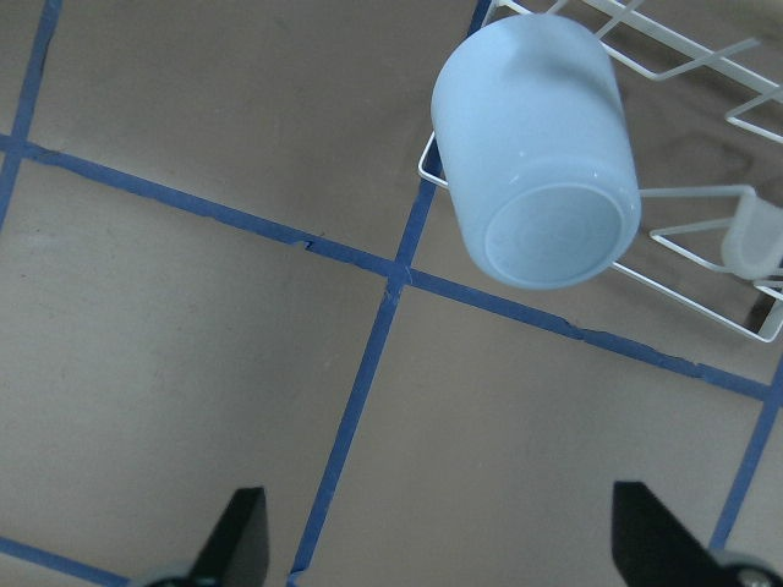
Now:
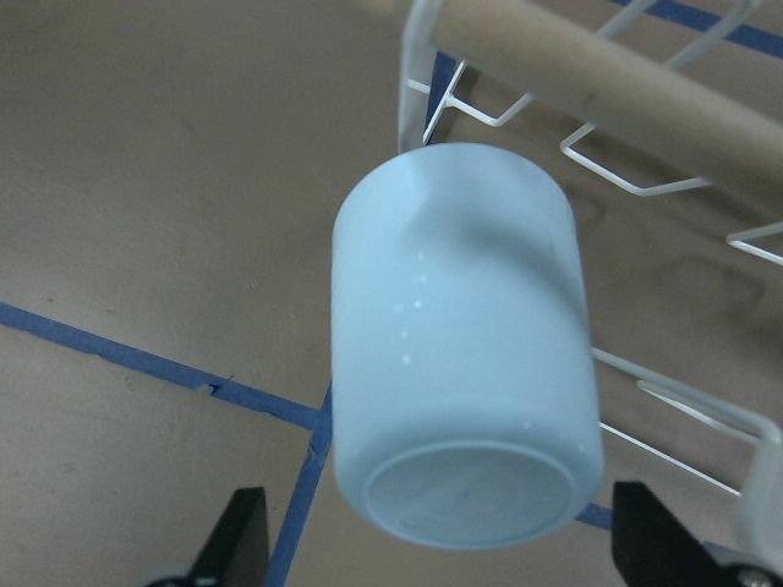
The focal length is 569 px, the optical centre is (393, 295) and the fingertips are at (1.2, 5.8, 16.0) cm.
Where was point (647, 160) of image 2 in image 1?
[662, 50]
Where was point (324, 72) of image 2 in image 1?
out of view
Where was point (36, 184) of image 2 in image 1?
[154, 74]
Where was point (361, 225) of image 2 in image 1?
[466, 73]
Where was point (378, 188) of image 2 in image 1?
[478, 48]
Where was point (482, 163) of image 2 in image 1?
[555, 26]
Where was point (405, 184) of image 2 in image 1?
[500, 40]
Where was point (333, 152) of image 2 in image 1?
[404, 46]
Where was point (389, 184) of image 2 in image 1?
[487, 43]
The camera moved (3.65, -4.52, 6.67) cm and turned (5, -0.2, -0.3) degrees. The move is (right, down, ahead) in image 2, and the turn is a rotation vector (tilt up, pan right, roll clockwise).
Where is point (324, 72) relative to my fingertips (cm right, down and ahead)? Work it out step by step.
In image 1: out of view, so can't triangulate
Depth ≈ 26.8 cm
Right of the camera = (x − centre x) × depth / focal length = (324 − 393) × 26.8 / 569 = -3.2 cm
Down from the camera = (y − centre y) × depth / focal length = (72 − 295) × 26.8 / 569 = -10.5 cm
From the fingertips = (right, down, depth) − fingertips = (-3.2, -10.5, 26.8) − (1.2, 5.8, 16.0) = (-4.4, -16.3, 10.8) cm
Between the fingers? no
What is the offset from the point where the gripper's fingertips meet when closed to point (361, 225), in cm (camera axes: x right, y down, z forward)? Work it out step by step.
In image 1: (466, 73)
Lens distortion: small
With the camera's turn undone = (466, 73) rotated by (-5, 0.2, 0.3) degrees = (467, 129)
Parallax in x = 467 − 361 = 106 px
Pixels from centre = 467 − 393 = 74 px
Depth = (focal length × move right − pixels from centre × move ahead) / parallax = (569 × 3.65 − 74 × 6.67) / 106 = (2076.85 − 493.58) / 106 = 1583.27 / 106 = 14.9 cm
Right of the camera = (x − centre x) × depth / focal length = (361 − 393) × 14.9 / 569 = -0.8 cm
Down from the camera = (y − centre y) × depth / focal length = (225 − 295) × 14.9 / 569 = -1.8 cm
From the fingertips = (right, down, depth) − fingertips = (-0.8, -1.8, 14.9) − (1.2, 5.8, 16.0) = (-2.0, -7.6, -1.1) cm
Between the fingers? no
